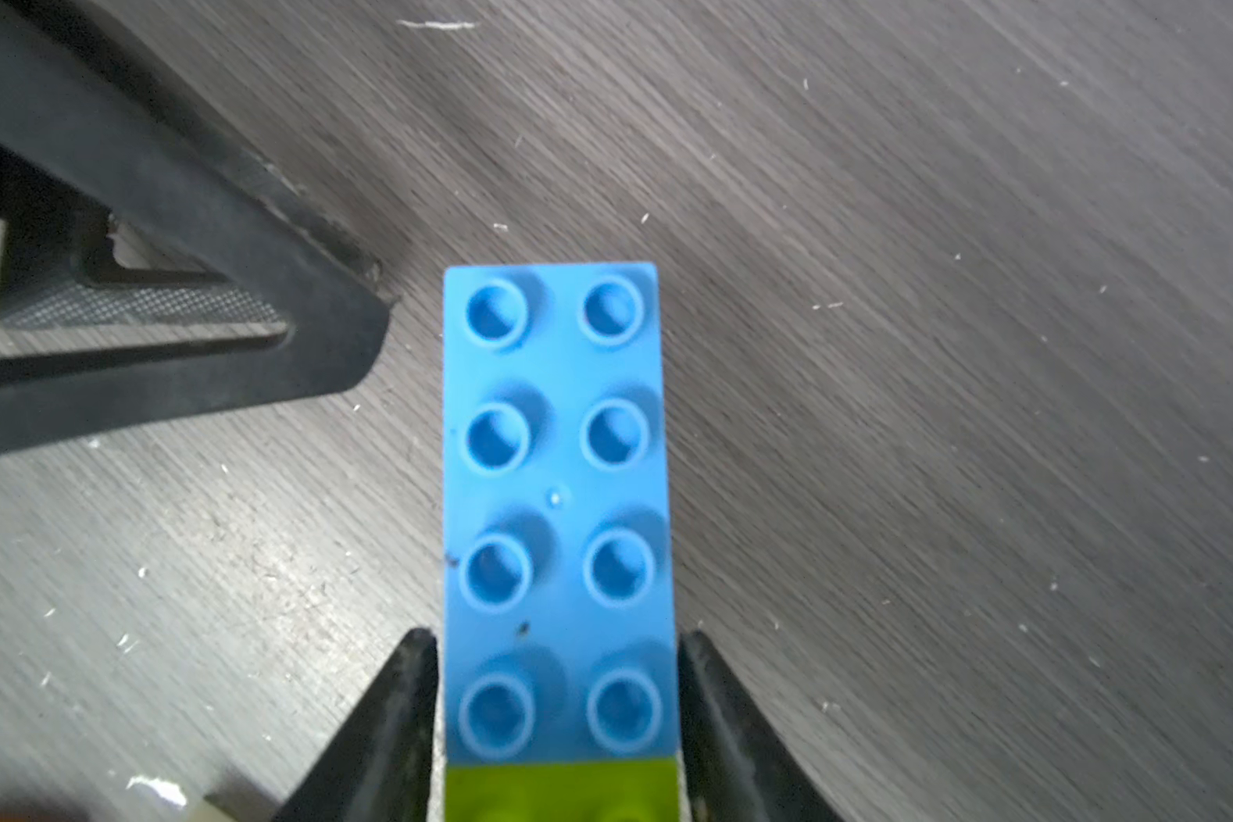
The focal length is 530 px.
Query: Not the length, the width: how wide is the blue brick at <561, 673>, in centimetres? Digits only.
Result: 3.3
Query: please estimate depth for the blue brick at <561, 673>
Measure in centimetres. Digits only.
Result: 7.4
Query: How far is the lime green brick at <612, 791> to the blue brick at <561, 673>, in centimetres? Digits only.
Result: 1.5
